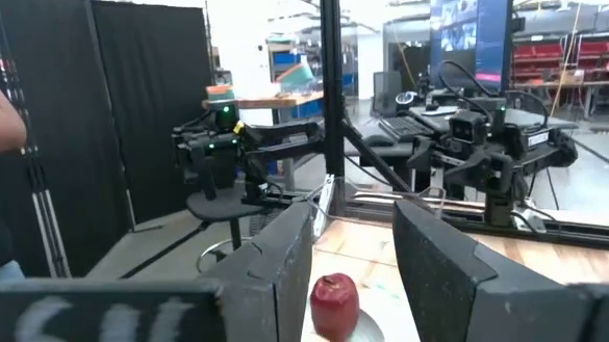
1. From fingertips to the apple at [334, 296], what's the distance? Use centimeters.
Estimated at 35.4 centimeters.
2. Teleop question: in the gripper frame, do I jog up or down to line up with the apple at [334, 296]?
It's down.
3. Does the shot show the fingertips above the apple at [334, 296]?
Yes.
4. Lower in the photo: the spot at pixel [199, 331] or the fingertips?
The spot at pixel [199, 331] is lower in the photo.
